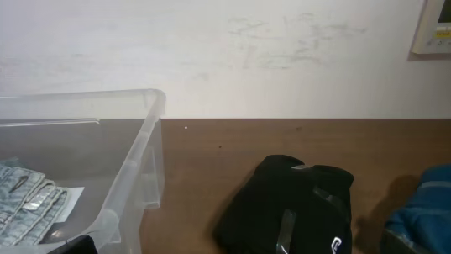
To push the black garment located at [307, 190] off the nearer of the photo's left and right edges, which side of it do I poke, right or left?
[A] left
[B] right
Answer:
[A] left
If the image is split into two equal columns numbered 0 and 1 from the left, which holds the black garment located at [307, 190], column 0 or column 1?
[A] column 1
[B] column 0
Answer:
[A] column 1
